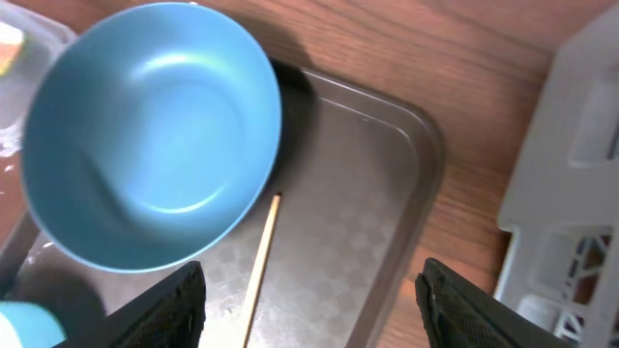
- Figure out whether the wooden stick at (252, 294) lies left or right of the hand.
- left
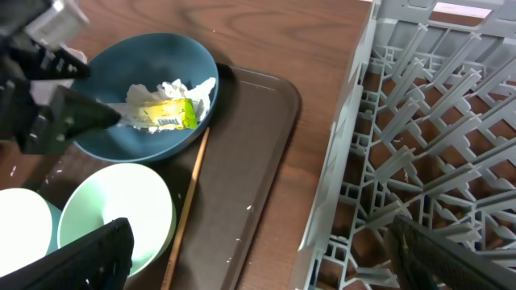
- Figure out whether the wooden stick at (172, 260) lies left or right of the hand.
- left
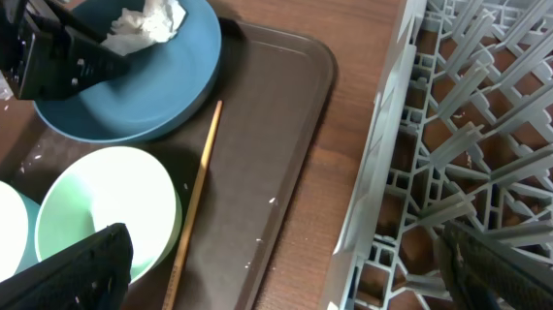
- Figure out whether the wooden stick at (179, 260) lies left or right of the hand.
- left
